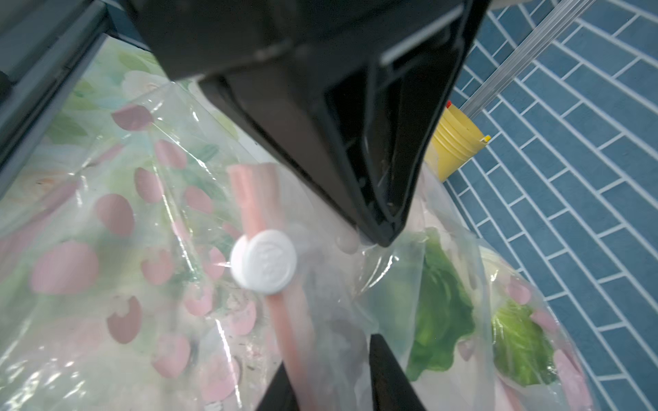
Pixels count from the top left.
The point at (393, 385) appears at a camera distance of 68 mm.
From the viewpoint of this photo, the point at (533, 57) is 509 mm away.
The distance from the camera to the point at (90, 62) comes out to 266 mm.
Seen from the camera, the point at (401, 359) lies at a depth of 215 mm.
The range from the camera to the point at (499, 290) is 305 mm.
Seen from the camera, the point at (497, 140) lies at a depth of 562 mm.
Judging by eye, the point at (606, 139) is 410 mm from the camera.
